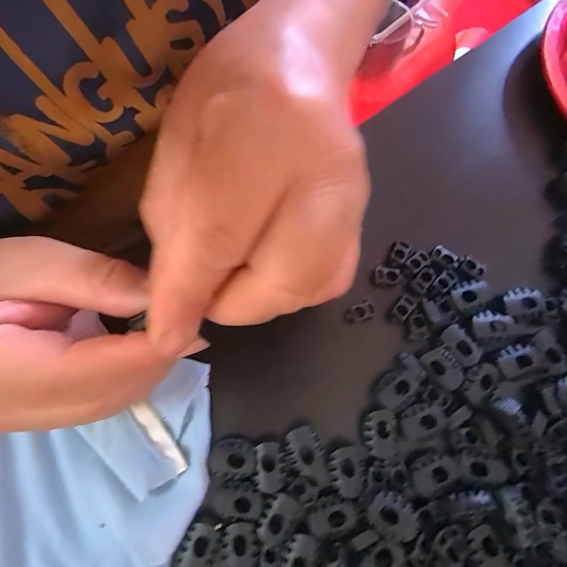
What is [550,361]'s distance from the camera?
0.165 m

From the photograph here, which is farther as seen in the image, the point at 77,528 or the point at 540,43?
the point at 540,43

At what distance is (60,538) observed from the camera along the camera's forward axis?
15.3 cm

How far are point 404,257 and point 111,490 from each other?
0.610 ft

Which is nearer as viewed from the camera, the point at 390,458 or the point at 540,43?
the point at 390,458

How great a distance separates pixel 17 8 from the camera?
0.131 m

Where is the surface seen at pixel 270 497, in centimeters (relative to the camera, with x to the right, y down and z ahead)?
(-0.6, 9.9, 15.2)

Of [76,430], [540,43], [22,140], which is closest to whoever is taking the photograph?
[22,140]

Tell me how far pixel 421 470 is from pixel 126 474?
5.43 inches

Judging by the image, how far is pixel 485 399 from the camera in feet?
0.526

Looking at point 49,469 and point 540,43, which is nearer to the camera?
point 49,469

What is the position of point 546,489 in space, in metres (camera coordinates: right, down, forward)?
(0.121, 0.095, 0.150)

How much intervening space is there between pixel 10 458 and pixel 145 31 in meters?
0.214

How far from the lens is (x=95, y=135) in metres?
0.157

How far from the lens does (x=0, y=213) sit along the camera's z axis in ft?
0.542

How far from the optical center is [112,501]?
152 mm

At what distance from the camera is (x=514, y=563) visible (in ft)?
0.471

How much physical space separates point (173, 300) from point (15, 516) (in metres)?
0.154

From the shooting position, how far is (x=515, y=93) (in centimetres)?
21.7

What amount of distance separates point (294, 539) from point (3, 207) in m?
0.212

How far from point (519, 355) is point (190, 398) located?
0.168 metres

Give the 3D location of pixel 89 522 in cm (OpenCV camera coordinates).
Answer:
(-9.2, 11.3, 15.4)

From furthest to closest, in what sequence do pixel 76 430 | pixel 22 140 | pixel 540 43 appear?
pixel 540 43
pixel 76 430
pixel 22 140
